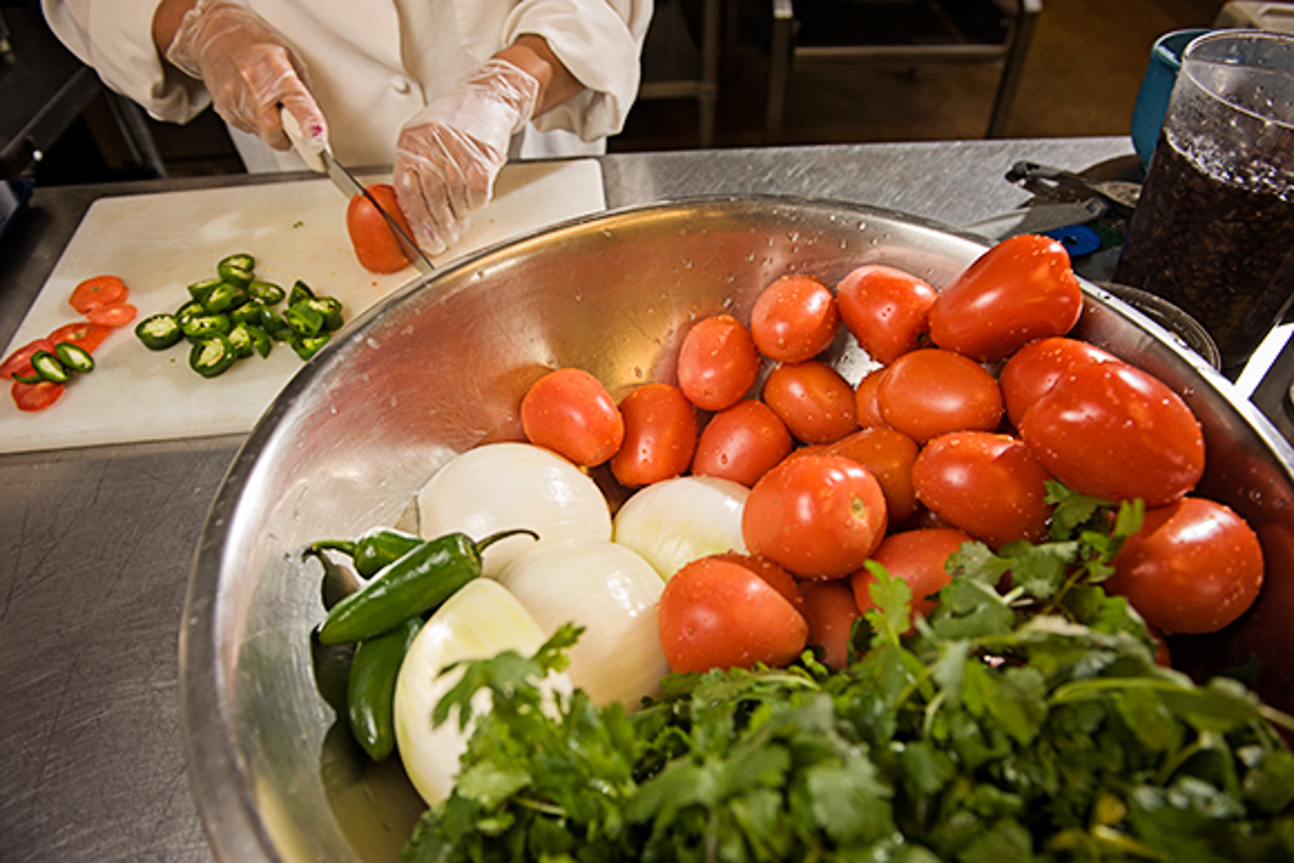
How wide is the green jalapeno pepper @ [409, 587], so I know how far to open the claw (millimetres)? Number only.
25

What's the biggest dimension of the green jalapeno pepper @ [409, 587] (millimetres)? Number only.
101

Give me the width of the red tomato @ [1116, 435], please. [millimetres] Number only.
50

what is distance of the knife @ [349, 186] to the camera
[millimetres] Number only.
672

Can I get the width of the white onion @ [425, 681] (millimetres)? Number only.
84

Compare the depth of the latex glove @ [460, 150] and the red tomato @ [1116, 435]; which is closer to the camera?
red tomato

